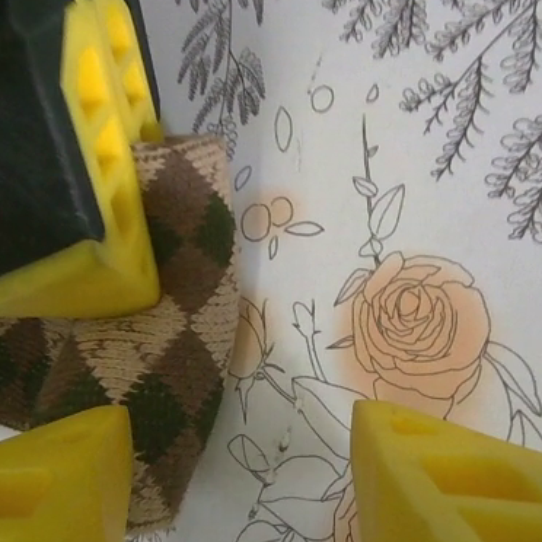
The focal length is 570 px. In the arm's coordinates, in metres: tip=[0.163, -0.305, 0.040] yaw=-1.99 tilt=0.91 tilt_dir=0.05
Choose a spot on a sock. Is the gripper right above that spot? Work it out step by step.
Sock: pixel (32, 362)
Spot straight below the gripper: (300, 428)
Error right in the image ~ -0.066 m
Error up in the image ~ 0.015 m
Image right, in the arm's axes = (cos(yaw), sin(yaw)) = (cos(-1.99), sin(-1.99)) = (-0.407, -0.913)
Image up, in the arm's axes = (-sin(yaw), cos(yaw)) = (0.913, -0.407)
Move = error right * image right + error up * image up = -0.066 * (-0.407, -0.913) + 0.015 * (0.913, -0.407) = (0.041, 0.054) m
Target = tip + move = (0.163, -0.305) + (0.041, 0.054) = (0.204, -0.251) m
Distance to move = sqrt(0.041**2 + 0.054**2) = 0.068 m
Lined up (within 0.02 m)? 0.068 >= 0.02, so no
